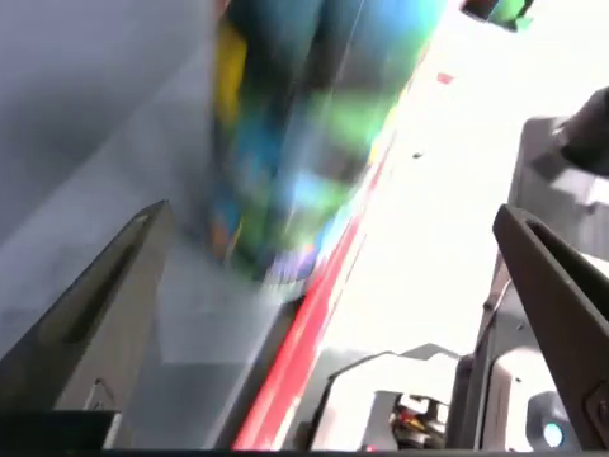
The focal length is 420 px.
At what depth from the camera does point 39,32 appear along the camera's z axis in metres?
0.281

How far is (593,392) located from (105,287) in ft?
0.356

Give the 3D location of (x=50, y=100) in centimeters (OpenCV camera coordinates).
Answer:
(-15.4, -7.7, 25.3)

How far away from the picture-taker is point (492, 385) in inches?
14.64

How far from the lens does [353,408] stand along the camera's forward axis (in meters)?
0.885

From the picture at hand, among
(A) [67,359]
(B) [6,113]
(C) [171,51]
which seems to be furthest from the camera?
(C) [171,51]

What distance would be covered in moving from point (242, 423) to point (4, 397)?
135mm

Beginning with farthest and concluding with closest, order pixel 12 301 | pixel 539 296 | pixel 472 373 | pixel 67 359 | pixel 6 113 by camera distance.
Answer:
pixel 472 373
pixel 6 113
pixel 12 301
pixel 539 296
pixel 67 359

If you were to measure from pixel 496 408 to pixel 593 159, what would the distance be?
298mm

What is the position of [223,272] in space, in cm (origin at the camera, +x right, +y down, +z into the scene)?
(-4.3, 2.3, 22.0)

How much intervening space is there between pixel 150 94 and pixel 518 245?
0.238m

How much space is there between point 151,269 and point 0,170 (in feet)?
0.573

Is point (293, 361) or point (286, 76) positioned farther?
point (293, 361)

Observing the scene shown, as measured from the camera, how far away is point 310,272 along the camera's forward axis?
0.670 ft

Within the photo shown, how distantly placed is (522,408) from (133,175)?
35.9 centimetres

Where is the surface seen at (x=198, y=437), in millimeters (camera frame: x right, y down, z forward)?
(-46, 91, 180)

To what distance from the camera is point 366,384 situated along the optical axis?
0.915 metres

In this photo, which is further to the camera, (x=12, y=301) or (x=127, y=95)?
(x=127, y=95)

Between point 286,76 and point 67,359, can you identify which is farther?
point 286,76

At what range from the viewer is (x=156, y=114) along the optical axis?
0.262 meters

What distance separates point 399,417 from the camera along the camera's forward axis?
96.4cm

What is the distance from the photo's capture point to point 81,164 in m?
0.236

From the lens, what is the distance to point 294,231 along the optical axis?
0.533ft
